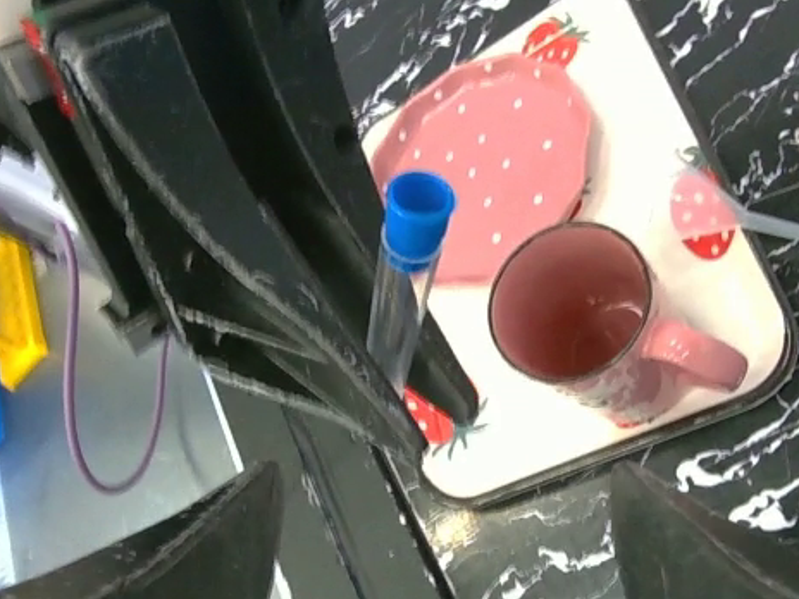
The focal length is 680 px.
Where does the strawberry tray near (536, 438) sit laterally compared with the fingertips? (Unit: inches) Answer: right 2.3 inches
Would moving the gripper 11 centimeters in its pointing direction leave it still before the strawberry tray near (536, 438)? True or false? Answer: true
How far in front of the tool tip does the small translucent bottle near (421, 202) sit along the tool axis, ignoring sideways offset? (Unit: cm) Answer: 2.7 centimeters
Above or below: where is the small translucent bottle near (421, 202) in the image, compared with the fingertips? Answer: above
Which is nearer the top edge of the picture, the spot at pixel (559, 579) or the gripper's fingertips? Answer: the gripper's fingertips
